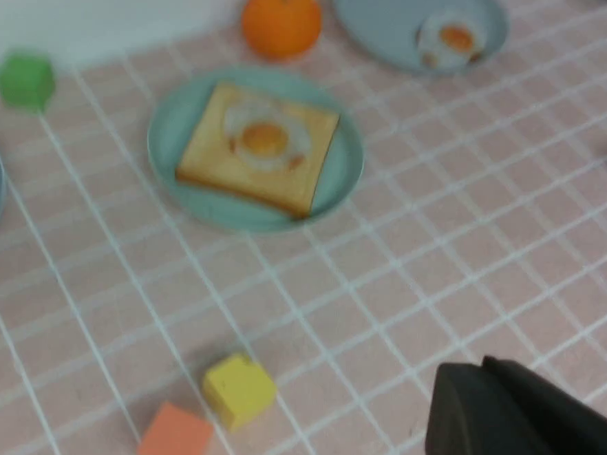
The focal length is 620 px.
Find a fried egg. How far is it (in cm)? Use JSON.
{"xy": [267, 135], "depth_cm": 53.6}
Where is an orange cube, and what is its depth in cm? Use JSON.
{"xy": [175, 442], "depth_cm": 37.3}
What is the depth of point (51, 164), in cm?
54.1
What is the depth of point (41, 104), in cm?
56.4
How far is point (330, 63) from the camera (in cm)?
65.6
